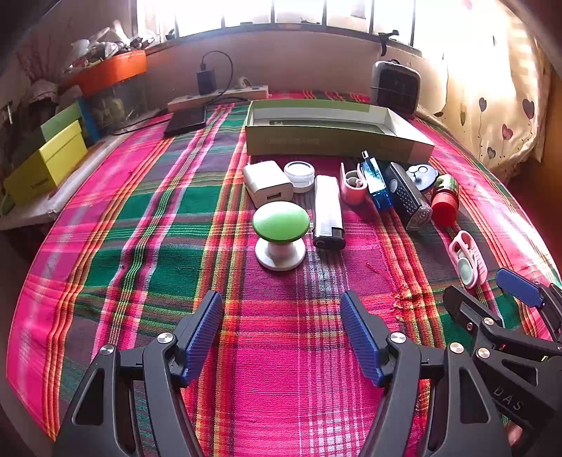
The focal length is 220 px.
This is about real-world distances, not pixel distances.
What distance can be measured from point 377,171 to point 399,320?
12.8 cm

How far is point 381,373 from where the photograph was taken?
0.193ft

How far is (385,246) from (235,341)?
0.12 metres

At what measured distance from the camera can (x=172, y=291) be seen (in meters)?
0.13

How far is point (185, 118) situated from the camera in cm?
33.1

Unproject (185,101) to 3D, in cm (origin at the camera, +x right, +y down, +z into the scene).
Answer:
(-23.3, -33.7, 41.6)

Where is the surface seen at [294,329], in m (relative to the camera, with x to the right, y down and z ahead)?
(0.008, 0.050, 0.112)

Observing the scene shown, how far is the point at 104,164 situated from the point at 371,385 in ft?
1.46

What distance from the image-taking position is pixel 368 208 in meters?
0.18

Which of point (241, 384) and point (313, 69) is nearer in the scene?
point (241, 384)

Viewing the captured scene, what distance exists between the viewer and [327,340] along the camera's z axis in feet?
0.35

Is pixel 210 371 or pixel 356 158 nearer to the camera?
pixel 210 371

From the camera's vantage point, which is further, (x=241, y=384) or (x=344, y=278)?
(x=344, y=278)

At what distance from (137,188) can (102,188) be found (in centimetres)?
8.0

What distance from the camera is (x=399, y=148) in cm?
22.0

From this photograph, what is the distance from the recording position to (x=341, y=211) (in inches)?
6.83

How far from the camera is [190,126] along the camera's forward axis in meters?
0.30
